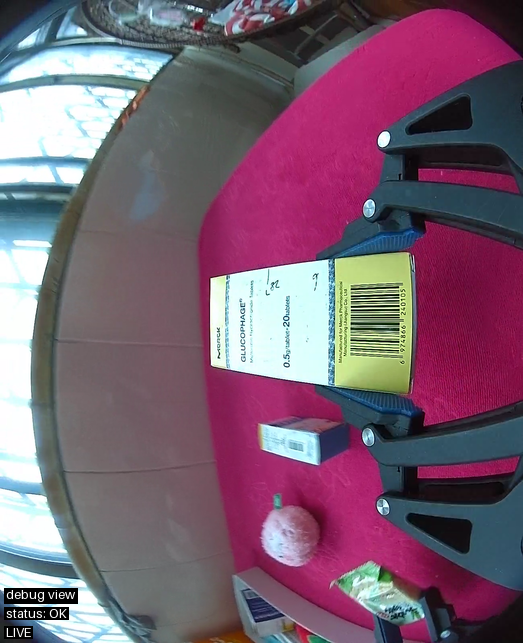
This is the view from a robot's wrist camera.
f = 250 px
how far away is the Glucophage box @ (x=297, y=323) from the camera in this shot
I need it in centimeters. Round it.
11 centimeters

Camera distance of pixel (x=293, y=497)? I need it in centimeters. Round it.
21 centimeters

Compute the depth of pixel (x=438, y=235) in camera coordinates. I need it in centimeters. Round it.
12 centimeters

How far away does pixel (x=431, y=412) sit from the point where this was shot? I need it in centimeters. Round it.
12 centimeters

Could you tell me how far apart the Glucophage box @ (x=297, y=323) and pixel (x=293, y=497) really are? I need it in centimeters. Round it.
21 centimeters

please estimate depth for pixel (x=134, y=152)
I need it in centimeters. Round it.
42 centimeters

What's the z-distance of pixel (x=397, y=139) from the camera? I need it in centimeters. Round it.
6 centimeters

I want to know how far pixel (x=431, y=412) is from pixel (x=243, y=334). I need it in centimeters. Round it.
13 centimeters

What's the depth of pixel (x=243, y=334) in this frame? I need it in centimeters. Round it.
13 centimeters

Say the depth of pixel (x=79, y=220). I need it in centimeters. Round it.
36 centimeters

